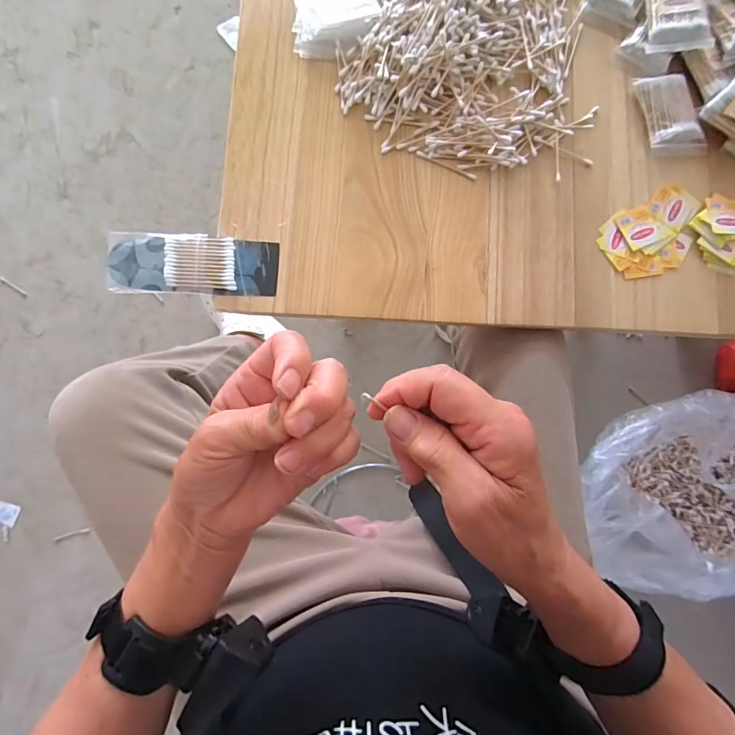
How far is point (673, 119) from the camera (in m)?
0.448
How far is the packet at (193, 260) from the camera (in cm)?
43.9
